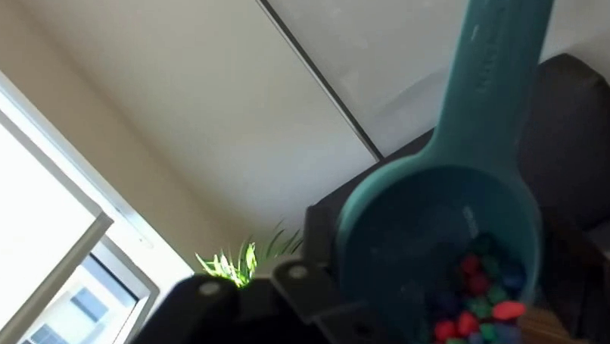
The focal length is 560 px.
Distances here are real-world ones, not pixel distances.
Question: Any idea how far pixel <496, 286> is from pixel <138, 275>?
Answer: around 1.76 m

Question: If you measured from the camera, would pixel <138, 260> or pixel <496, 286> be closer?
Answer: pixel <496, 286>

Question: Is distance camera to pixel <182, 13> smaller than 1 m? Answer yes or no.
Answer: no

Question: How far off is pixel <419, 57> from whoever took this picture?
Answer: around 1.81 m

